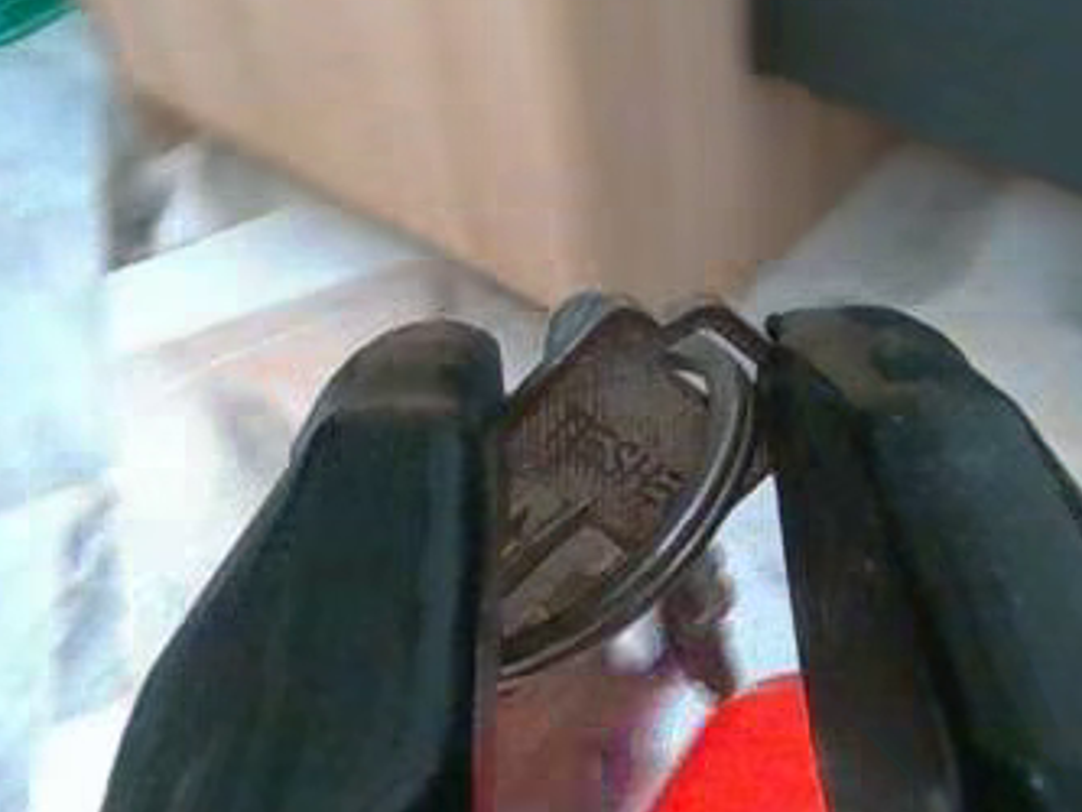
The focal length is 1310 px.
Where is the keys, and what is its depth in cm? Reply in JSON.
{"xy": [609, 488], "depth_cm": 10.4}
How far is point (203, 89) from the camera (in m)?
1.06
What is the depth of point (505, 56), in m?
0.76
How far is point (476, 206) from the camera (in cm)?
89.2
